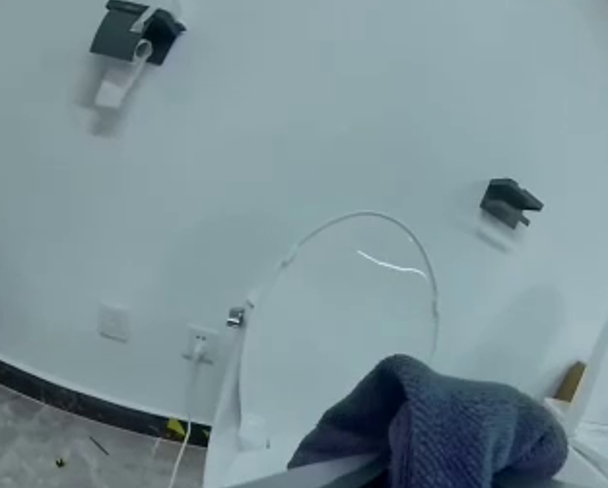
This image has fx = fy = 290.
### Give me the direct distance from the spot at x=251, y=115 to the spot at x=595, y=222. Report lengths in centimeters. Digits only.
130

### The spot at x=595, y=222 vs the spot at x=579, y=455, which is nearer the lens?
spot at x=579, y=455

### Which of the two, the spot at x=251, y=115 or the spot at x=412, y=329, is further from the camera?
spot at x=251, y=115

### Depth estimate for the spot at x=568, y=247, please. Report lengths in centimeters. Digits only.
84

